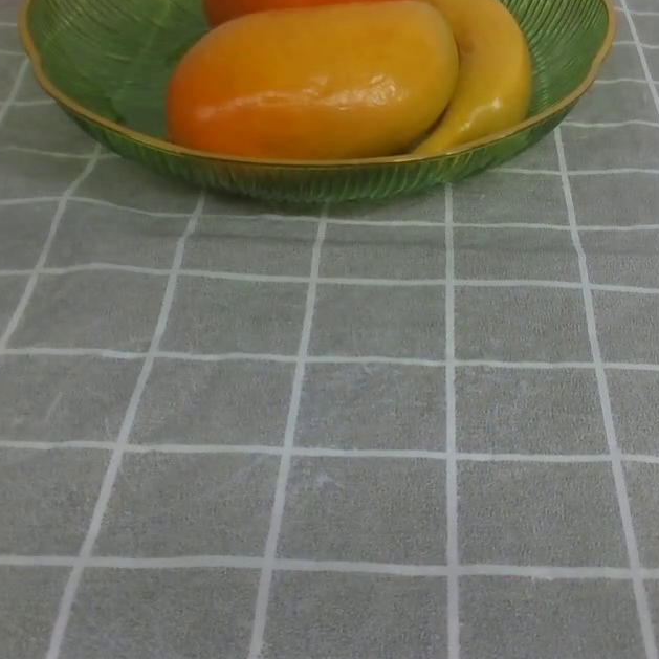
Would pulling the banana at x=492, y=94 to the left bring it closer to the centre of the photo? Yes.
Is this statement false or true: the mango at x=311, y=84 is not to the left of the banana at x=492, y=94? False.
